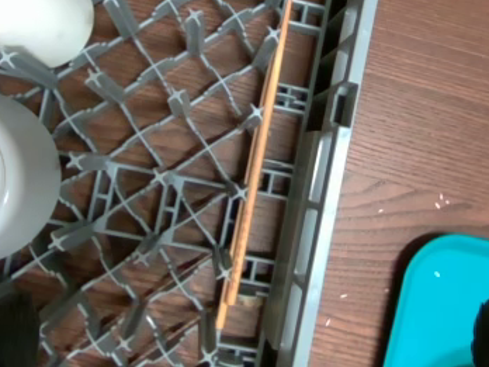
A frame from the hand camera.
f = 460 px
1. Compute the distance between the fingertips and the wooden chopstick. (Unit: mm)
240 mm
